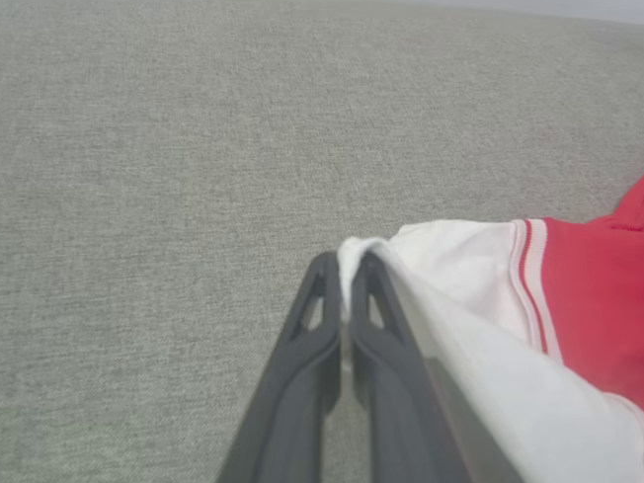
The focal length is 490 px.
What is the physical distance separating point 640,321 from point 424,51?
0.218 meters

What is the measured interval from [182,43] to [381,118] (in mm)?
132

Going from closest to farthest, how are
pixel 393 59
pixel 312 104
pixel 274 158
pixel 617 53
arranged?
pixel 274 158 < pixel 312 104 < pixel 393 59 < pixel 617 53

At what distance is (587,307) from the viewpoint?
0.208 metres

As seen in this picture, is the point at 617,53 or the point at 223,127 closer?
the point at 223,127

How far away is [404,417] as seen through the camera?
0.218ft

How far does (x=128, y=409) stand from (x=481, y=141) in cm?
21.3

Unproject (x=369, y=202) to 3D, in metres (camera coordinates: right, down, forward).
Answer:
(0.022, -0.018, 0.223)

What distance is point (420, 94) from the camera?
0.287 meters

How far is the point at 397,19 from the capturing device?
1.170 feet

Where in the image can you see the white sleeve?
[465, 271]

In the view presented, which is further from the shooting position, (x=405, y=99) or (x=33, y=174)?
(x=405, y=99)

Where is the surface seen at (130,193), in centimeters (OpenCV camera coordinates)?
(-8.1, -2.1, 21.2)

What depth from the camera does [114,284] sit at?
0.603 feet

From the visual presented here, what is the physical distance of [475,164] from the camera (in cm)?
24.9

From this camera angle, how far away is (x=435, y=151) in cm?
25.2

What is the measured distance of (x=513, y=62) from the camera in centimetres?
33.3

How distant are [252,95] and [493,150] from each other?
136 millimetres
